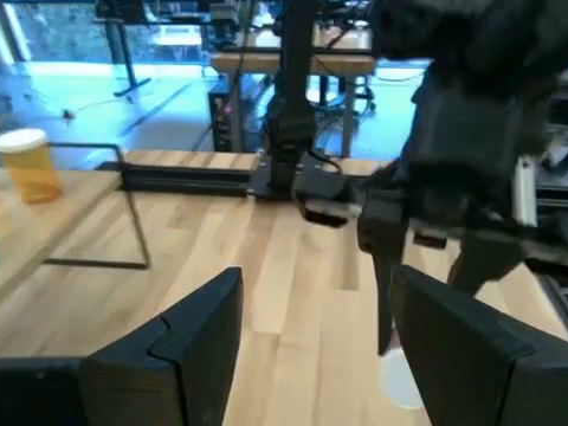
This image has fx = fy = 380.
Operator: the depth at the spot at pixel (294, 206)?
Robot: Maybe 672 millimetres.
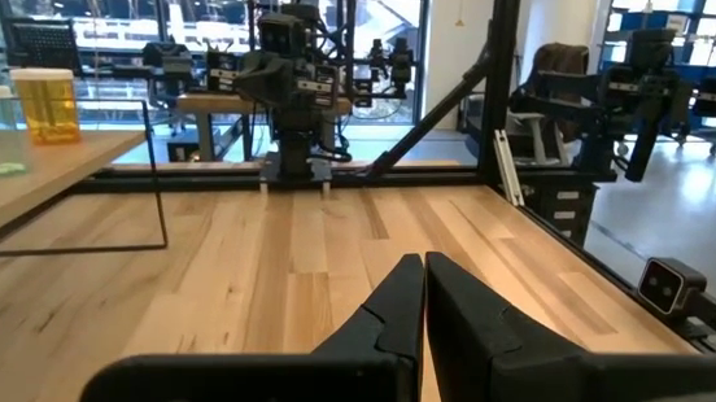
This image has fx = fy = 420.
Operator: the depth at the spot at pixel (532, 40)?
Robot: Maybe 4326 millimetres.
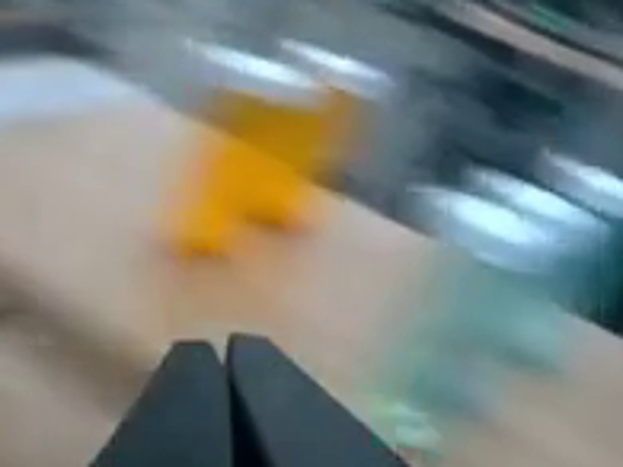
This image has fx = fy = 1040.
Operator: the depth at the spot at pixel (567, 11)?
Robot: Maybe 3035 millimetres.
